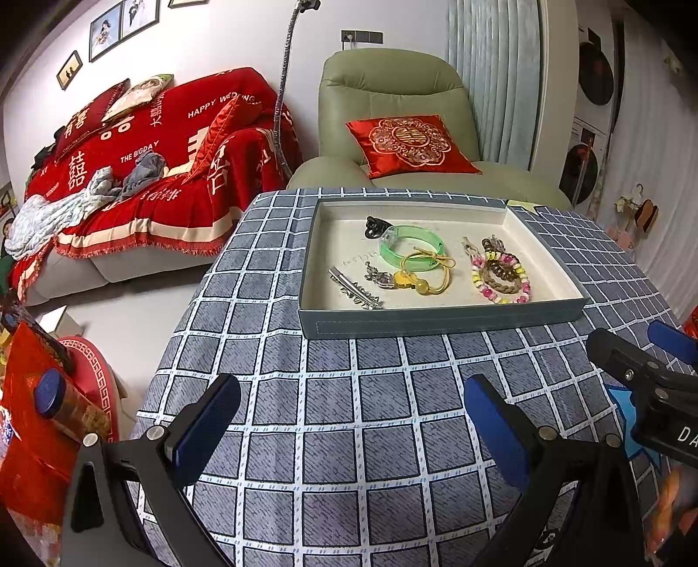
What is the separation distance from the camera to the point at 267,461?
0.15m

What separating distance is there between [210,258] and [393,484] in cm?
109.2

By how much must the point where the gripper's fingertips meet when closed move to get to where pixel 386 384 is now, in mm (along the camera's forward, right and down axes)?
(58, 26, 28)

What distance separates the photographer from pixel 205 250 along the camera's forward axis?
0.86 m

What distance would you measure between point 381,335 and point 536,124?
134.6 centimetres

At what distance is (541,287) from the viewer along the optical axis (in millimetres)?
261

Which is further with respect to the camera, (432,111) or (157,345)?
(432,111)

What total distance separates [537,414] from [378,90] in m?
1.32

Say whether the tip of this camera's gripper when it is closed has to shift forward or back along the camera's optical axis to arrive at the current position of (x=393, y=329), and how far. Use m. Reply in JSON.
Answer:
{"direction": "forward", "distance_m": 0.081}

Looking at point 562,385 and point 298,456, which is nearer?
point 298,456

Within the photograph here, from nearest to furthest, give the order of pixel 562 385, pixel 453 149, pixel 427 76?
pixel 562 385 → pixel 453 149 → pixel 427 76

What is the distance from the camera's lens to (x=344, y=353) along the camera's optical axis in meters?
0.21

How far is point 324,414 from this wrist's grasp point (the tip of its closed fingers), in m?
0.06

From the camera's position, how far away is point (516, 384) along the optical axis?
17.9 centimetres

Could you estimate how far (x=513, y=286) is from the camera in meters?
0.25

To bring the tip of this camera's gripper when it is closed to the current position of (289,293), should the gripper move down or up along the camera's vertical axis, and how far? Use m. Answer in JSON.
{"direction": "up", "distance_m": 0.039}

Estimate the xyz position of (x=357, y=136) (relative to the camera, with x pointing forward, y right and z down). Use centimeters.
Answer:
(93.5, 2.0, -64.4)

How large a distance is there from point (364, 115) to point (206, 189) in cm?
73.0

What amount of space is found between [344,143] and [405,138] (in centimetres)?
29.5

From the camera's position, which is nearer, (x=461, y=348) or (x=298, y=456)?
(x=298, y=456)

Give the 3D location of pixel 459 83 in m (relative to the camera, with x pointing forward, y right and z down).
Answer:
(0.977, 0.555, -1.108)

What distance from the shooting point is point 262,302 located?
0.26 m

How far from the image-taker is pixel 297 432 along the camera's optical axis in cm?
16.2

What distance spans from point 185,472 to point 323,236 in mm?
305

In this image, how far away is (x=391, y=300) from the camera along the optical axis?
248 mm

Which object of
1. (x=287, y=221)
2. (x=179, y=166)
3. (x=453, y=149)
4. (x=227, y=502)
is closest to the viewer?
(x=227, y=502)

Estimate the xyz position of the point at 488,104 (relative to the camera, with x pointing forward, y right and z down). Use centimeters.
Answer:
(95.8, 68.6, -97.2)
